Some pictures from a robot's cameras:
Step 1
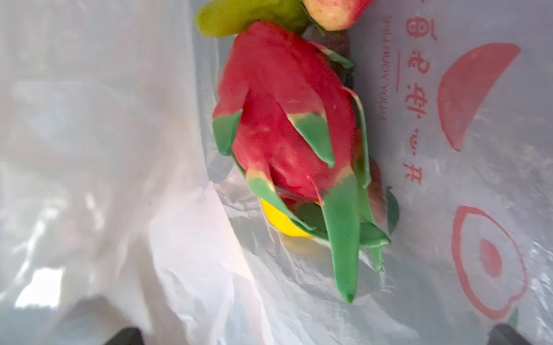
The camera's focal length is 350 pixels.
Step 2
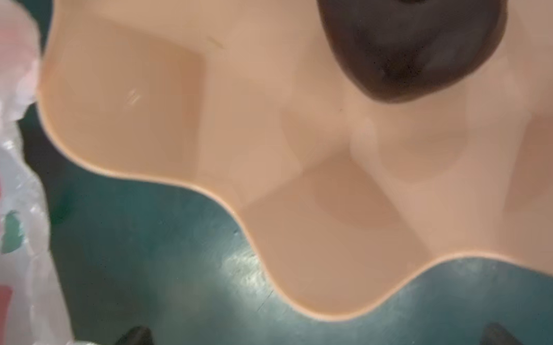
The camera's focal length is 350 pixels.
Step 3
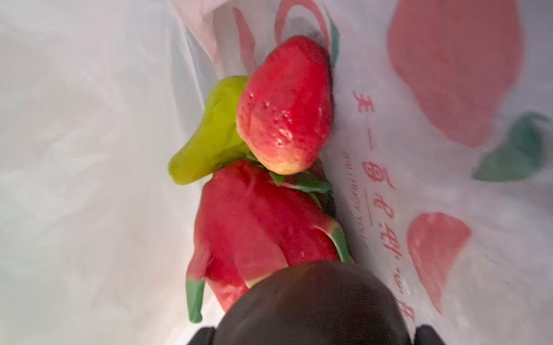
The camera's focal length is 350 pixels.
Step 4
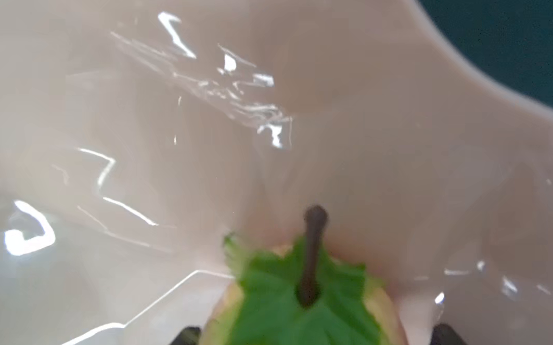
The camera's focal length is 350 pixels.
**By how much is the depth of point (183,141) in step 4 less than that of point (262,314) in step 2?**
11.7cm.

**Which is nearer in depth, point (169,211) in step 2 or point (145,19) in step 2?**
Point (145,19) in step 2.

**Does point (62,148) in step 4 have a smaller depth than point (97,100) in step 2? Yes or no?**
Yes.

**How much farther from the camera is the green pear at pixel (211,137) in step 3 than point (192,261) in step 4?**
14.0cm.

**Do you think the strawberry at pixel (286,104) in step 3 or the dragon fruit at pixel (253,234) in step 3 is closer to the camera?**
The strawberry.

